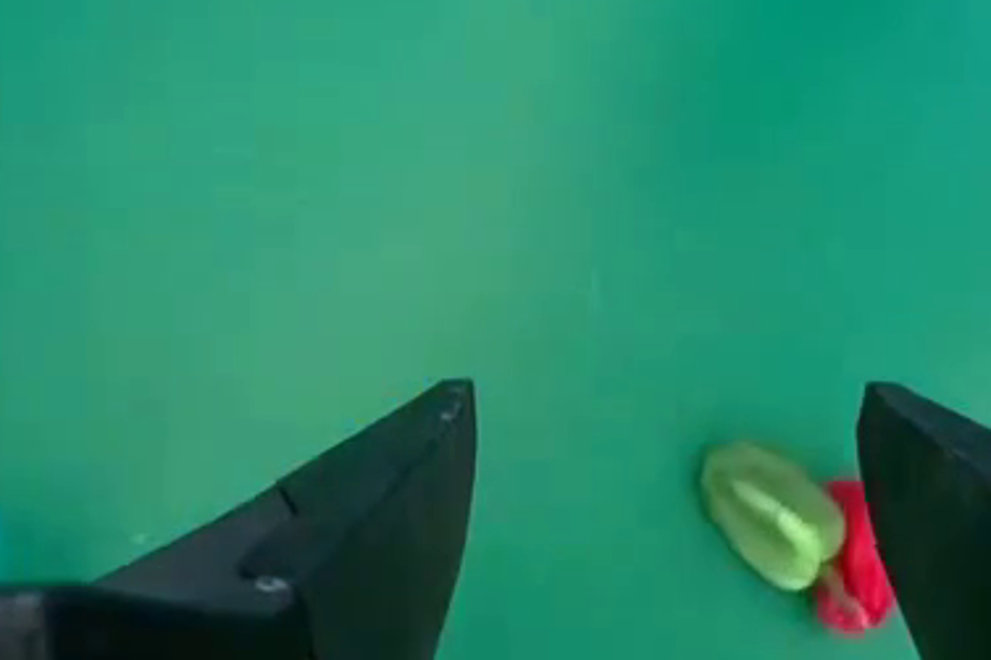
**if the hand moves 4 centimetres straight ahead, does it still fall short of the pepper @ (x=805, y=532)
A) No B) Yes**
B)

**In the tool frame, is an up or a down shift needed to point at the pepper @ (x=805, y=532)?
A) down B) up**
A)

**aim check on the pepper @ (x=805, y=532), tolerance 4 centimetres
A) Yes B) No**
B)

